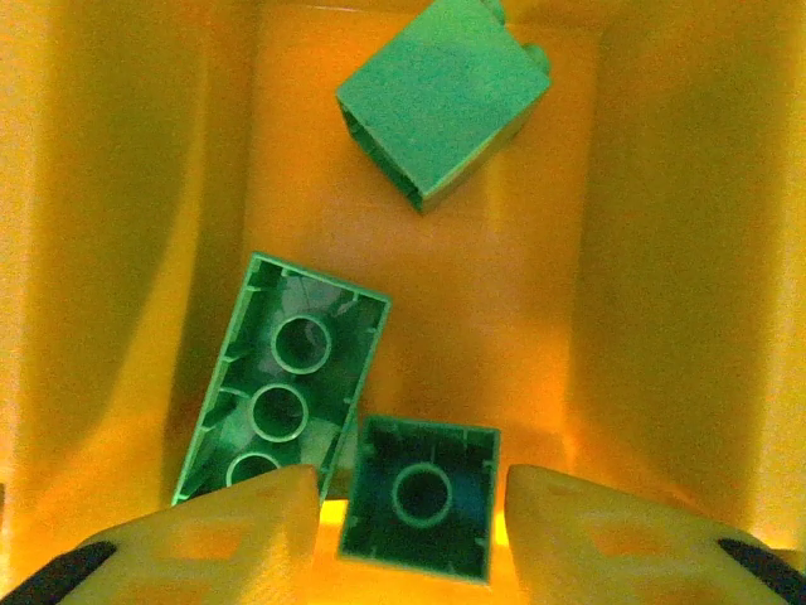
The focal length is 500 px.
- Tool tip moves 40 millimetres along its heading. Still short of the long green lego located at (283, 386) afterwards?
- no
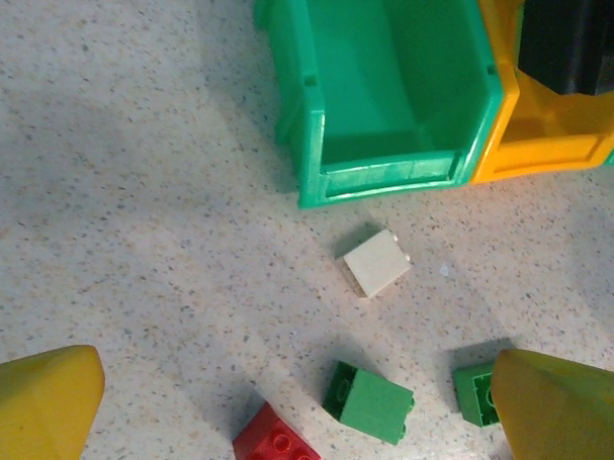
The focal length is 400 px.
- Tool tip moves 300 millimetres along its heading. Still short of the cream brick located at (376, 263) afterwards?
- no
